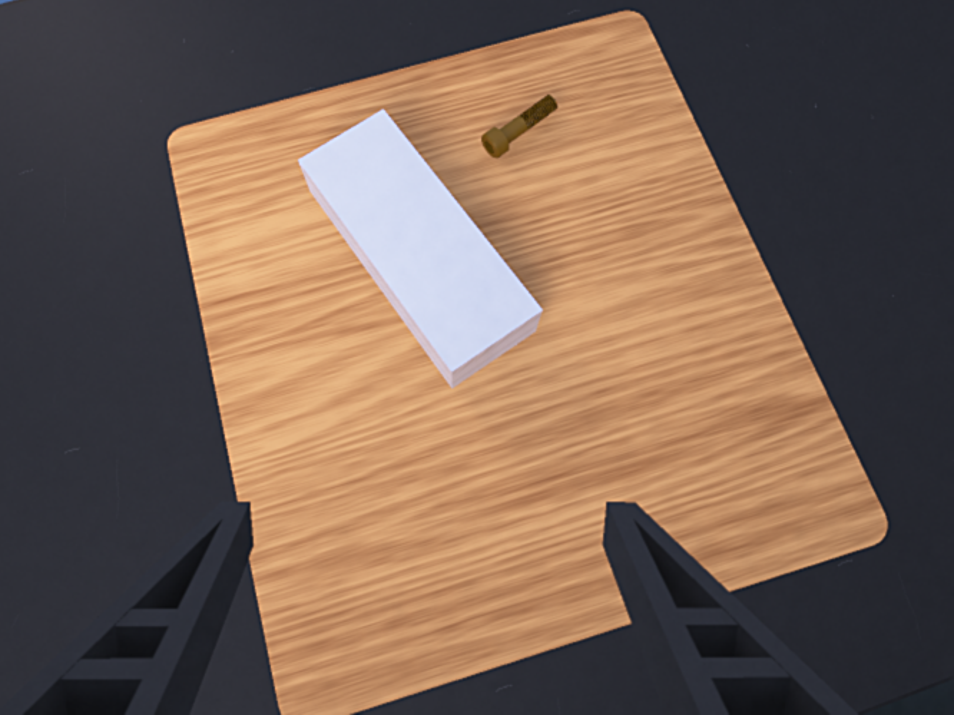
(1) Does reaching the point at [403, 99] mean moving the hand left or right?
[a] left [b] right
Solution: a
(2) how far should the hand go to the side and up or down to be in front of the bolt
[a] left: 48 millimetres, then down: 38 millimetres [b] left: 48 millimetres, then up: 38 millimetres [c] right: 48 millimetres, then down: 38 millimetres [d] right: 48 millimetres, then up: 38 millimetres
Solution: d
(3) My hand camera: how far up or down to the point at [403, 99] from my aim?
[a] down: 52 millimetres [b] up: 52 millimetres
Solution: b
